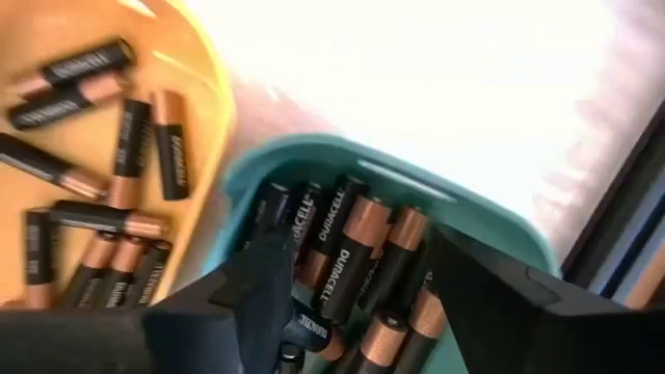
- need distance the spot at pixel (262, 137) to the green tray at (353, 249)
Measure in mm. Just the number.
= 60
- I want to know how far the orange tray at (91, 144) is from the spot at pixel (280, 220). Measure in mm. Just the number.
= 82
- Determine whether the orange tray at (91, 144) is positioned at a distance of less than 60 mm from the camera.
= No
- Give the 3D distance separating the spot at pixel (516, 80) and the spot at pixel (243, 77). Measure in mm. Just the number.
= 119
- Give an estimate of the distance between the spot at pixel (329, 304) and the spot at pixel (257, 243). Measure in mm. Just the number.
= 54
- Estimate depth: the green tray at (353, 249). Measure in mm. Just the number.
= 127
